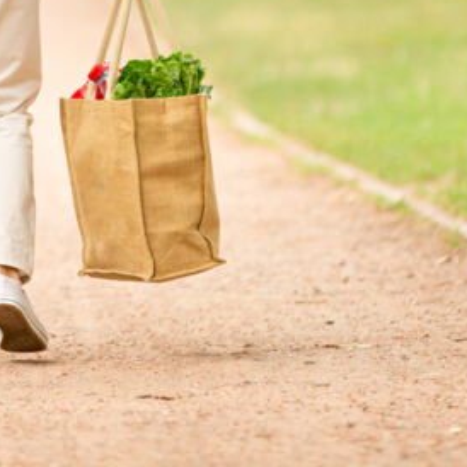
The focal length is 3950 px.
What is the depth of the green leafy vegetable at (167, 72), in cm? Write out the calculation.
Edges: (114, 82), (205, 70)
Physical size ≈ 21.1 cm
Size in the image = sqrt((205 - 114)^2 + (82 - 70)^2) = 92 px
Depth = focal length * physical size / size in the image = 3950 * 21.1 / 92 = 905.9 cm
